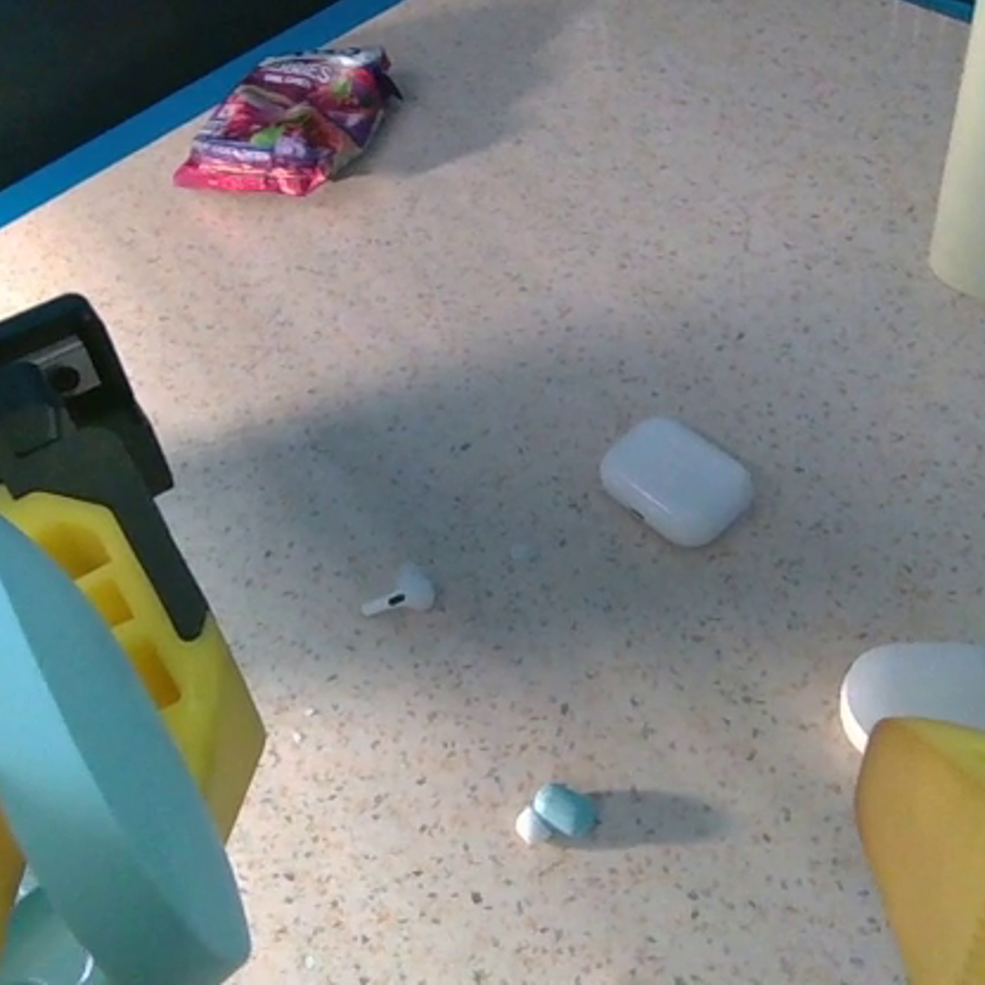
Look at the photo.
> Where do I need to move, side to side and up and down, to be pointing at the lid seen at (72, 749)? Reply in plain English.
The offset is 34mm to the left and 9mm up.
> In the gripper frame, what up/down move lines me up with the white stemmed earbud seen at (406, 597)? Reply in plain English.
The gripper's vertical error to the white stemmed earbud seen at (406, 597), expressed in its own frame, is 163mm down.
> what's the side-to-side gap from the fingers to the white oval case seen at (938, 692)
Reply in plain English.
About 166mm to the right, I think.
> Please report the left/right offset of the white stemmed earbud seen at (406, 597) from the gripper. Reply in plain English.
That's 12mm to the left.
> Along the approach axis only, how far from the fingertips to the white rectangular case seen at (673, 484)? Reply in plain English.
Still 265mm.
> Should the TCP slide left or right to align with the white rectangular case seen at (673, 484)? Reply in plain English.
Pretty sure it's right.
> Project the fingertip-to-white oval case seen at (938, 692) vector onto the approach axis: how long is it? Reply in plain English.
166mm more.
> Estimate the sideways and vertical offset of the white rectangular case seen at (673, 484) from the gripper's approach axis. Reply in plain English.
To center the white rectangular case seen at (673, 484) on the tool axis, the gripper moves 98mm to the right and 118mm down.
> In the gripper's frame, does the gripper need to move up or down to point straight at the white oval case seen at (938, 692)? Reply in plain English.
In the gripper's frame, pointing straight at the white oval case seen at (938, 692) requires the gripper to move down.
